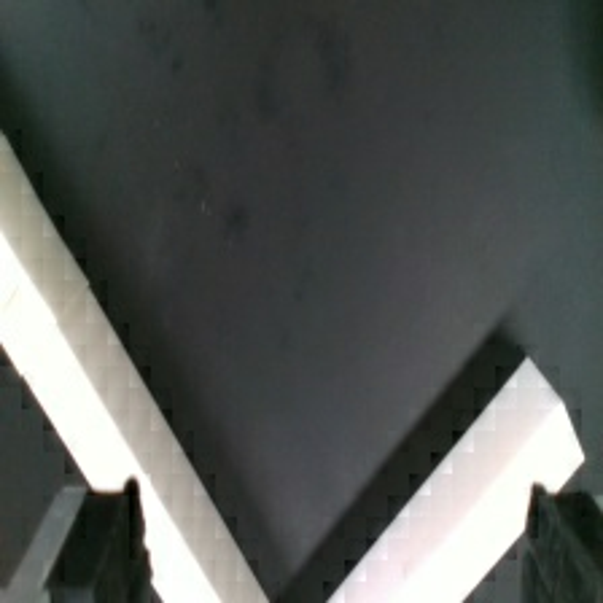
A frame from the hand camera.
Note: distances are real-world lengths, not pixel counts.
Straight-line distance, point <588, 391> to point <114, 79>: 9.5 inches.
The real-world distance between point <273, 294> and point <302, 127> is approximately 1.8 inches.
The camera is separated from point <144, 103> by 7.3 inches.
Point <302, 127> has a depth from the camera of 7.5 inches.
